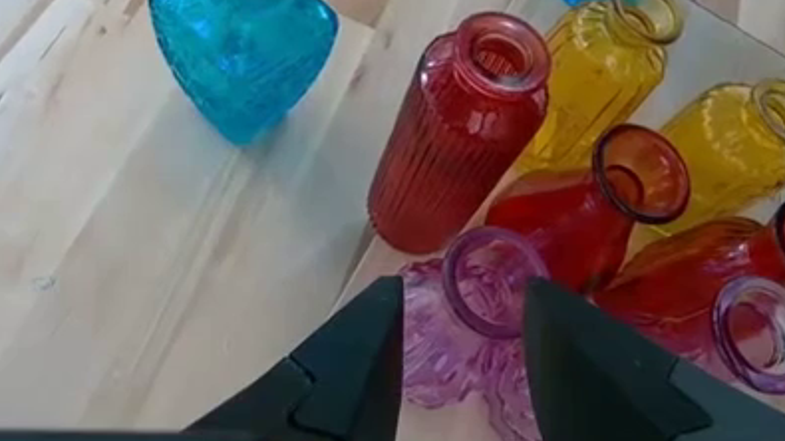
Moving the gripper 5.5 cm ahead, are its fingertips carried past the red vase near [473, 108]? (Y/N)
=> N.
State whether the fingertips appear to the right or left of the ribbed yellow vase near [742, 130] in the image.
=> Left.
Lateral alignment with the red vase near [473, 108]: which direction should the gripper move?
=> Right.
If we drive the gripper forward 10 cm, do the fingertips stop short of the point where they'd be even with the ribbed yellow vase near [742, 130]? (Y/N)
=> Y.
